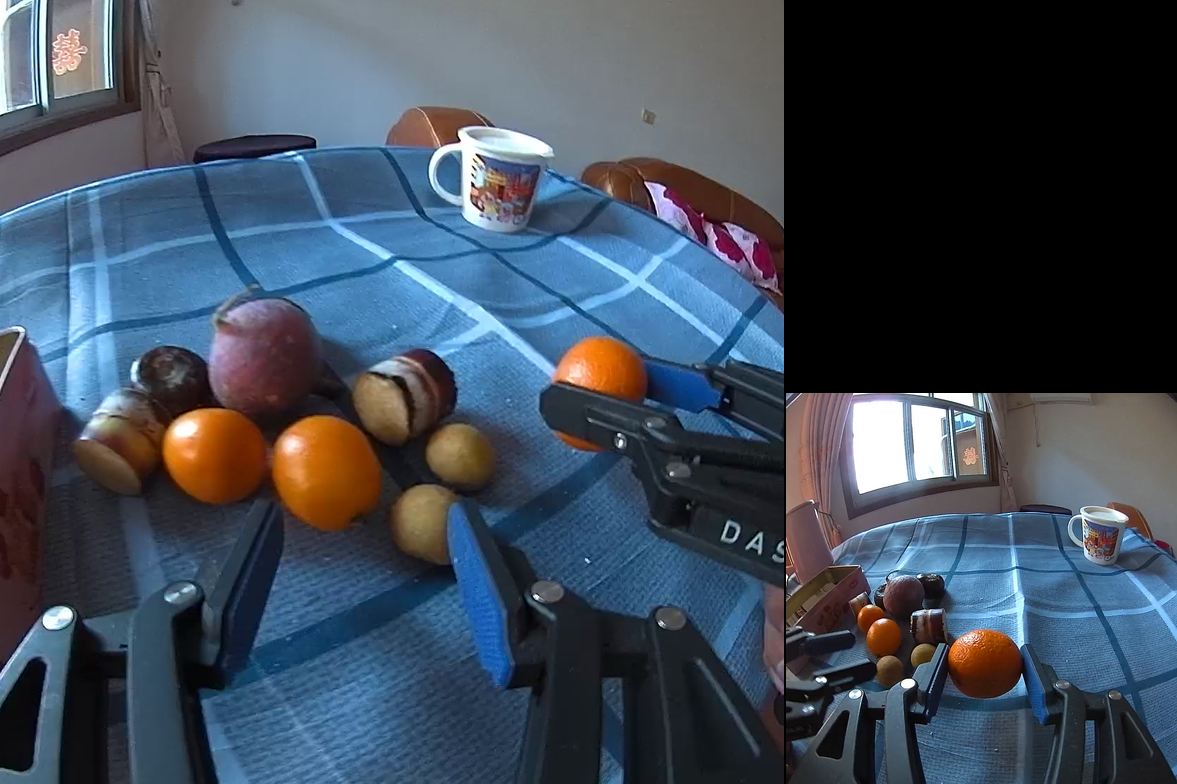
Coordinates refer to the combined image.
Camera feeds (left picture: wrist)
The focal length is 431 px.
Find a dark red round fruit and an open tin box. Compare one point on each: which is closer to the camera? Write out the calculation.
Dark red round fruit: pixel (264, 366), depth ≈ 15.6 cm
Open tin box: pixel (5, 426), depth ≈ 11.9 cm
Depths: 11.9 < 15.6
Closer to the camera: open tin box
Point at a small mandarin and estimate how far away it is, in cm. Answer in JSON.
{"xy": [325, 471], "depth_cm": 13.4}
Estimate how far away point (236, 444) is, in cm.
14.1
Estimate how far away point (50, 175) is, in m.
1.13
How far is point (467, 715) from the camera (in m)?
0.10
